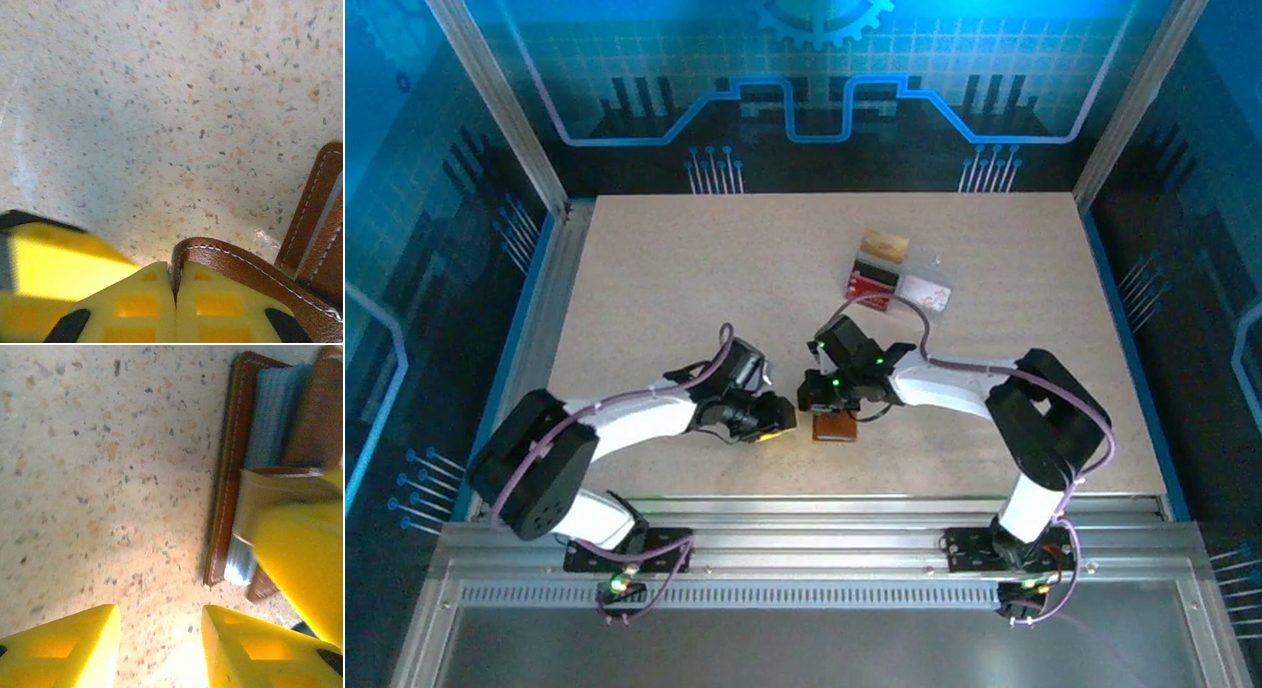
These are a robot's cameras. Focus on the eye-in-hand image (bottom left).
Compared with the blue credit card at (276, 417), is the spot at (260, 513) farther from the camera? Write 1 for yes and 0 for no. 0
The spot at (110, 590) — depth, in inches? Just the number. 4.3
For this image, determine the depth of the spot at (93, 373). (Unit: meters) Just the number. 0.078
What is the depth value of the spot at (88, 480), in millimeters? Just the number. 88
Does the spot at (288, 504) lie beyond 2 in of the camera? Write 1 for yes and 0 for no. 1
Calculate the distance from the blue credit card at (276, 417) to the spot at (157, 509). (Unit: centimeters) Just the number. 5.7
